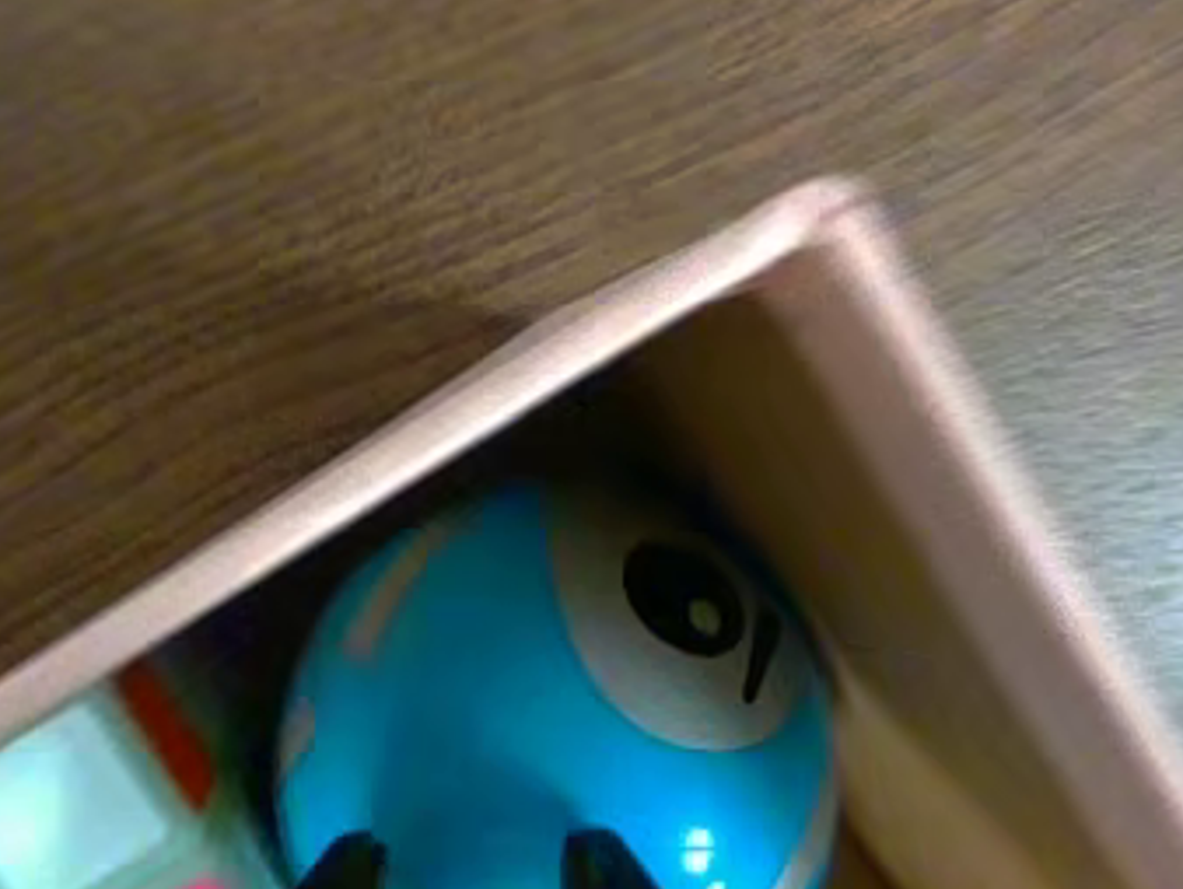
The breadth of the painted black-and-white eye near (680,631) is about 3.0 cm.
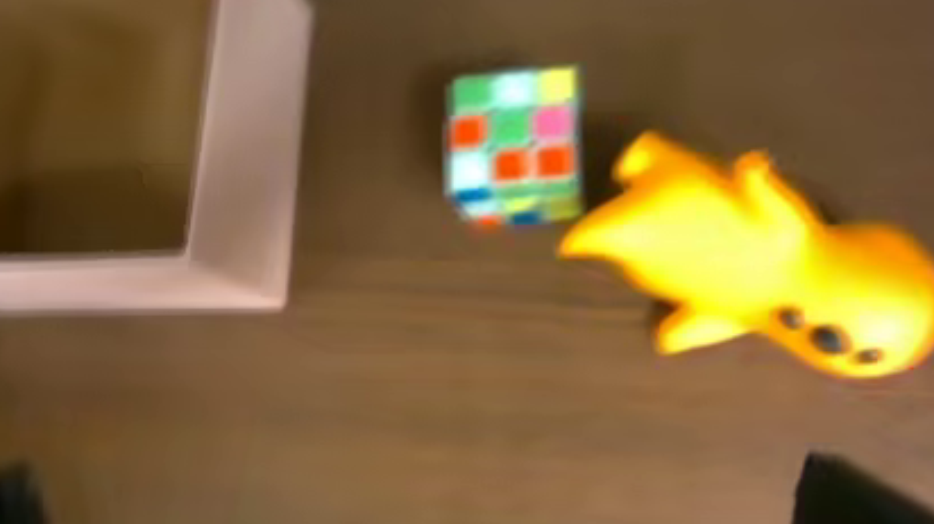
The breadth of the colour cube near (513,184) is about 5.9 cm.
